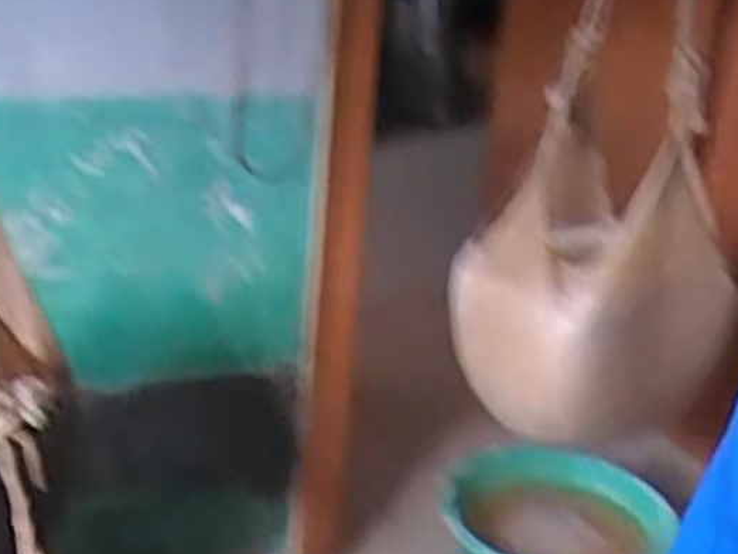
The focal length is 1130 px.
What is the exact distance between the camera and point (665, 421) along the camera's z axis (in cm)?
206.4

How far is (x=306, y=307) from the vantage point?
192.0 centimetres

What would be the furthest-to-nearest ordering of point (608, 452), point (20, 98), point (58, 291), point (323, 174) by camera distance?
point (608, 452) → point (323, 174) → point (58, 291) → point (20, 98)

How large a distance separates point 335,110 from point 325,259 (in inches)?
9.98

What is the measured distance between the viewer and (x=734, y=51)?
2.248m

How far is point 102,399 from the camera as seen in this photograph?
5.738 feet

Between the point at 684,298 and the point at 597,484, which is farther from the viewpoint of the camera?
the point at 597,484

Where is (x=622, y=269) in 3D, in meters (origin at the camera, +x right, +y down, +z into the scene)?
(0.373, -0.012, 1.665)

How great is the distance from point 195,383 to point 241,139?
0.420 metres

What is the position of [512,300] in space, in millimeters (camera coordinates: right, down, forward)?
(216, 35, 1706)

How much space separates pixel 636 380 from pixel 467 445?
66.4cm

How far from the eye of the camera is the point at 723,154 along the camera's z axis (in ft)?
7.183

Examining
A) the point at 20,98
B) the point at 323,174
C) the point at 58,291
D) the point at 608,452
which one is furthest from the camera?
the point at 608,452

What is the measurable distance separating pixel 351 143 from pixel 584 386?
588mm

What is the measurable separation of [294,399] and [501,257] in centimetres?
47.1

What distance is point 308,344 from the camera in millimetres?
1946

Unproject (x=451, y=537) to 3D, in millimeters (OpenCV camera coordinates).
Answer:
(151, 475, 2086)

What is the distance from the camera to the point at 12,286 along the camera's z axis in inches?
49.70

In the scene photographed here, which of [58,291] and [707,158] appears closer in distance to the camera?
[58,291]

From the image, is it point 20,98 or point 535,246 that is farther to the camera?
point 535,246

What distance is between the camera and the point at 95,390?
68.33 inches

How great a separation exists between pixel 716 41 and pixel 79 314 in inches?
53.60

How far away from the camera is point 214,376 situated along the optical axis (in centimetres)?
186.6
